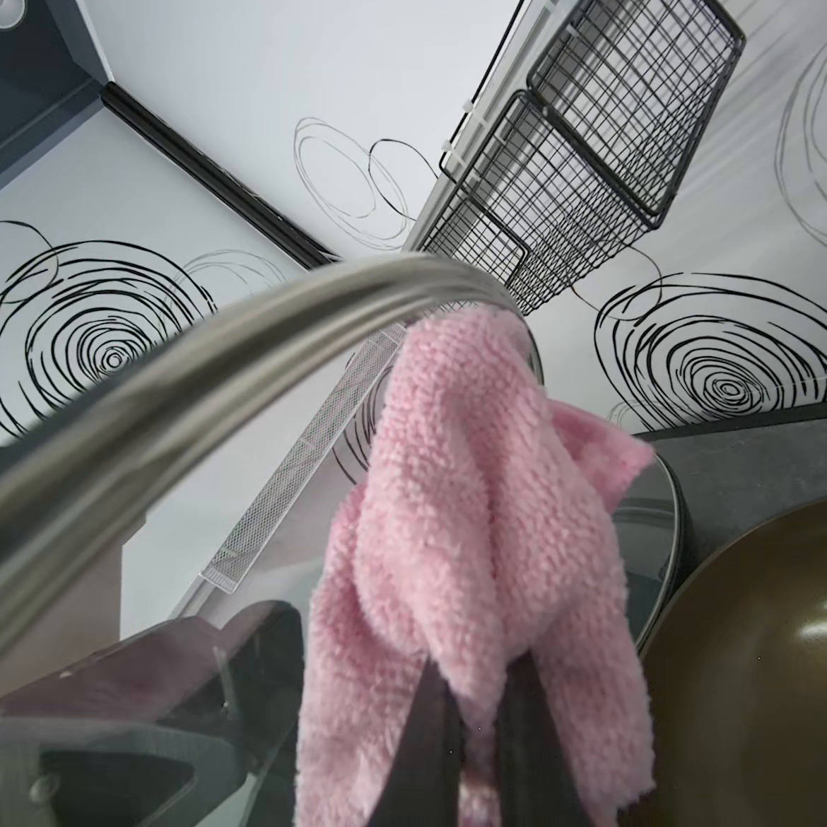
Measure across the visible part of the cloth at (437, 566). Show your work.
Physical span ≈ 6.0 cm
Opposite edges: (325, 566), (622, 566)
Span in the image = 622 − 325 = 297 px
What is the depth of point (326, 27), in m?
0.48
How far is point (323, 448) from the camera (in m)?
0.77
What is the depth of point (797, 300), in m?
0.44
